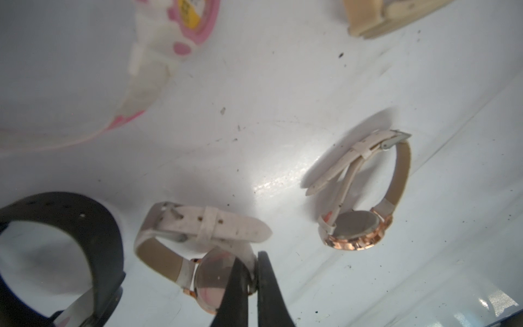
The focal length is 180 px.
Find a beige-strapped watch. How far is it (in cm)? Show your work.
Location: (353, 229)
Edges: (339, 159), (392, 214)
Size in pixels = sqrt((392 - 339)**2 + (214 - 159)**2) = 76 px
Actual size ~ 4.1 cm
Distance from the camera = focal length * actual size / size in pixels = 180 * 4.1 / 76 = 9.7 cm
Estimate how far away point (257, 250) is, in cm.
11.8
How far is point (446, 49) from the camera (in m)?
0.09
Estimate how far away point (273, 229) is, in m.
0.11
